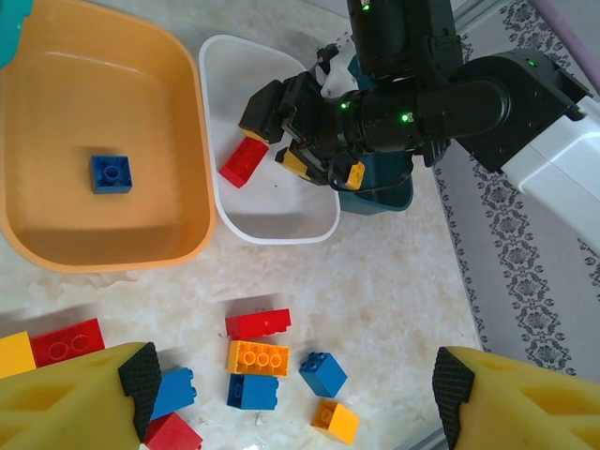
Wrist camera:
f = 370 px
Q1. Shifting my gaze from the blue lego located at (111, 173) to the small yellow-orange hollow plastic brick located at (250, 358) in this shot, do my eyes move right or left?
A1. right

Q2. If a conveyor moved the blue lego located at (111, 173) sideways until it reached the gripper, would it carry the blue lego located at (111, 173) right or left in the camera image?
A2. right

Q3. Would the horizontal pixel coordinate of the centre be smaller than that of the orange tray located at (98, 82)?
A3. no

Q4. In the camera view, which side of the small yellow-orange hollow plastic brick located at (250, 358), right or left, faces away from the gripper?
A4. left

